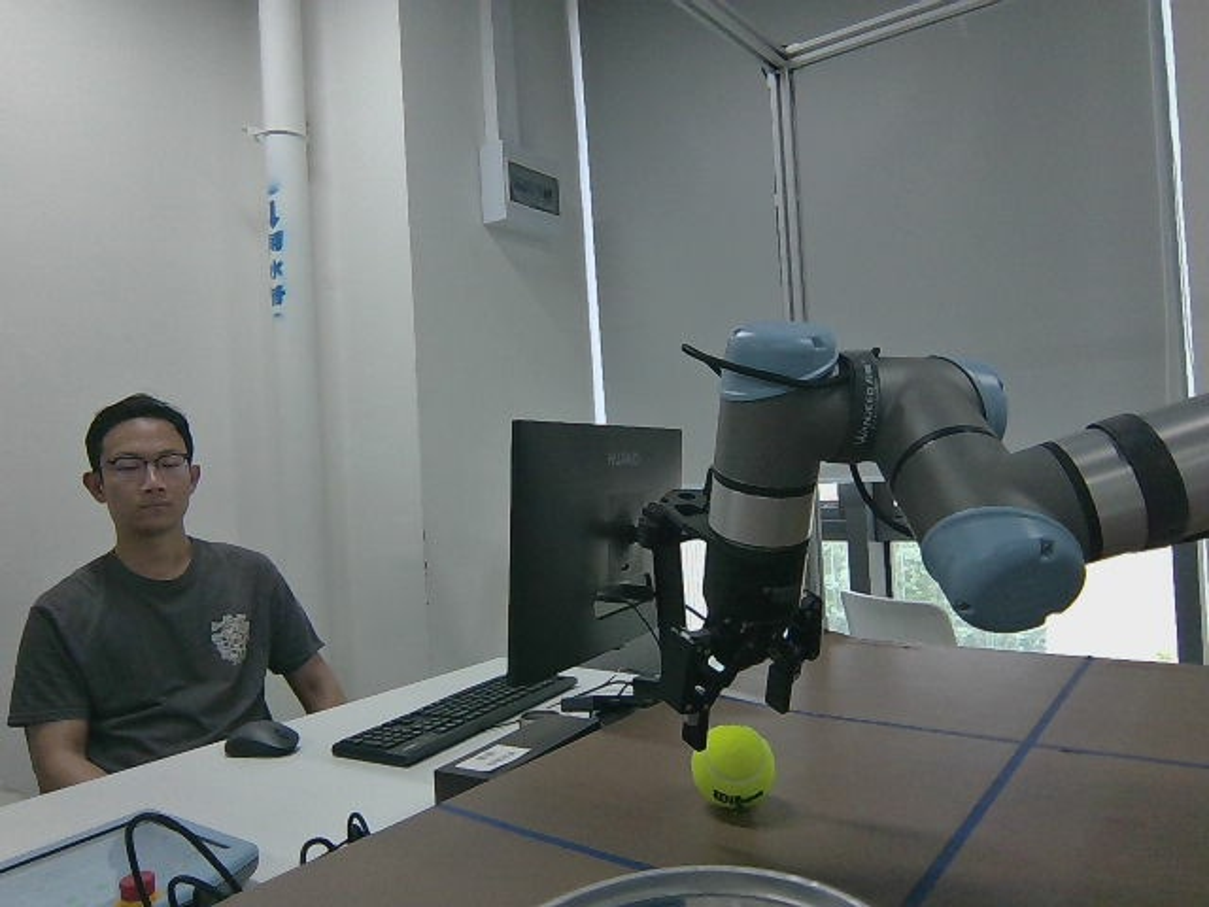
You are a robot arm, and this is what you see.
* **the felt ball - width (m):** 0.07
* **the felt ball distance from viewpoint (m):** 0.71
